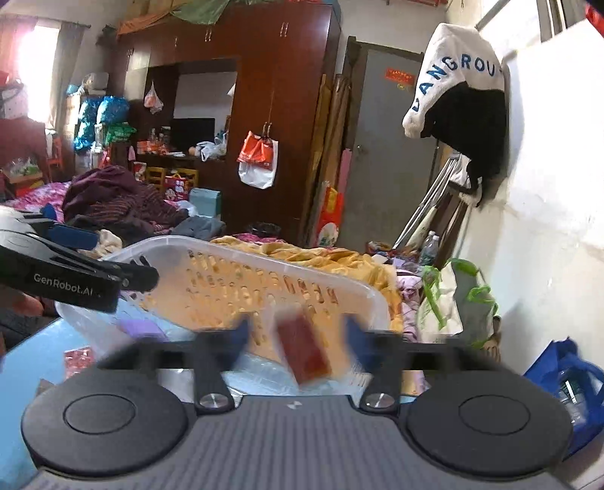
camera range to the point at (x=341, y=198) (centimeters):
249.1
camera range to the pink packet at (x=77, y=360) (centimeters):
22.2
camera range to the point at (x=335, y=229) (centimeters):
256.6
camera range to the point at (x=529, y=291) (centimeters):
63.7
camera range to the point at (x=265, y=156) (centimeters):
224.4
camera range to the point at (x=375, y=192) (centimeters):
250.1
